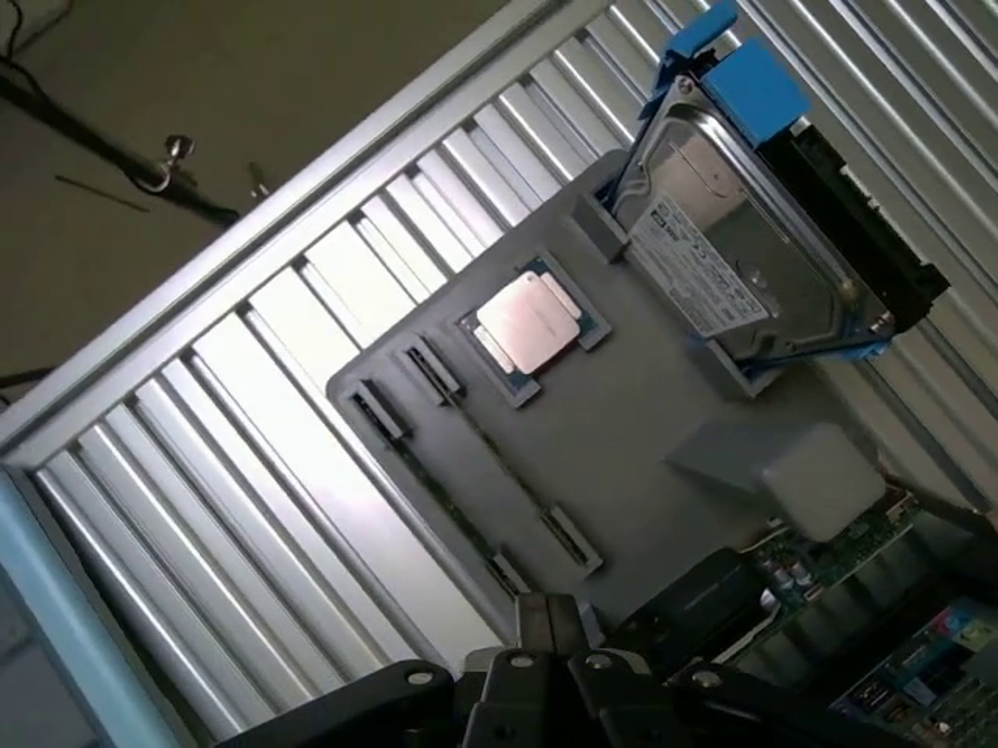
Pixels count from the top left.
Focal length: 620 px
Question: Depth reading at the square silver processor at (527, 323) in cm? Return JSON.
Answer: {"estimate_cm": 31.1}

Question: Quick check: the square silver processor at (527, 323) wider than 3 centimetres? Return JSON.
Answer: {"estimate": true}

Question: How far is the grey parts tray at (538, 474) from where the picture was taken in cm? Return JSON.
Answer: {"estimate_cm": 32.1}

Question: Tell me how far it is between the square silver processor at (527, 323) and the grey parts tray at (538, 474). In cm, please. Return JSON.
Answer: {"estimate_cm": 7.9}

